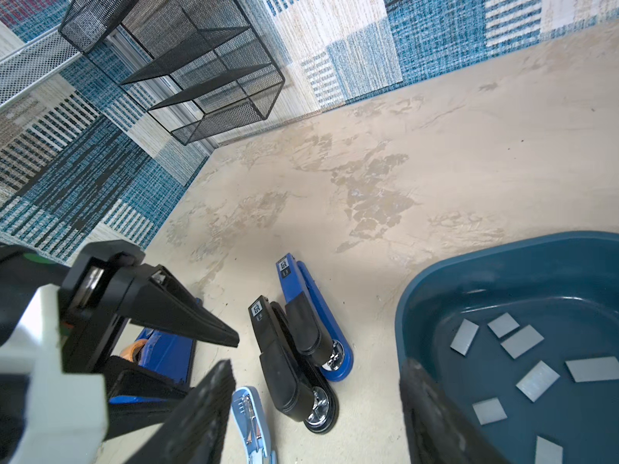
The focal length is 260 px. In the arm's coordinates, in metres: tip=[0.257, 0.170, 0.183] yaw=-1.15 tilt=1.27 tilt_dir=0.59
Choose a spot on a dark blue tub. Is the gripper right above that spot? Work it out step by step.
Dark blue tub: pixel (600, 289)
Where the gripper would land: (419, 438)
Offset right in the picture: about 0.150 m
Offset up in the picture: about 0.068 m
Picture right, in the arm's axes = (cos(yaw), sin(yaw)) = (cos(-1.15), sin(-1.15)) = (0.408, -0.913)
Picture up, in the arm's axes = (-sin(yaw), cos(yaw)) = (0.913, 0.408)
Move = offset right * picture right + offset up * picture up = 0.150 * (0.408, -0.913) + 0.068 * (0.913, 0.408) = (0.123, -0.109) m
New position = tip + move = (0.257, 0.170) + (0.123, -0.109) = (0.380, 0.061) m
Distance to move = sqrt(0.123^2 + (-0.109)^2) = 0.164 m
Lined up (within 0.02 m)? 0.164 >= 0.02, so no
